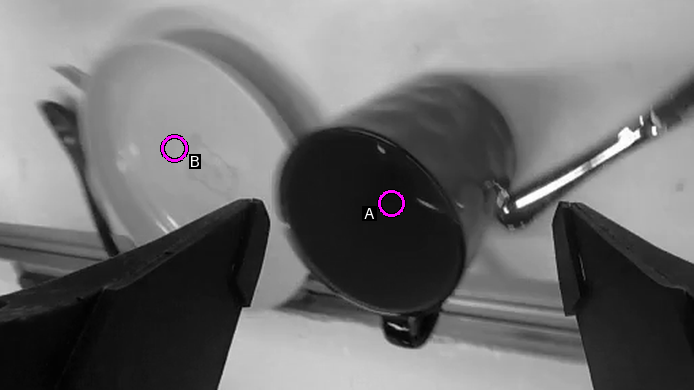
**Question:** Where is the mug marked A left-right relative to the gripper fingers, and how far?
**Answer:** Left by 14 millimeters.

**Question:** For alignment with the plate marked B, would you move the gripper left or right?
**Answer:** Left.

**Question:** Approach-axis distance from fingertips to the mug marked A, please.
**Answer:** 78 millimeters.

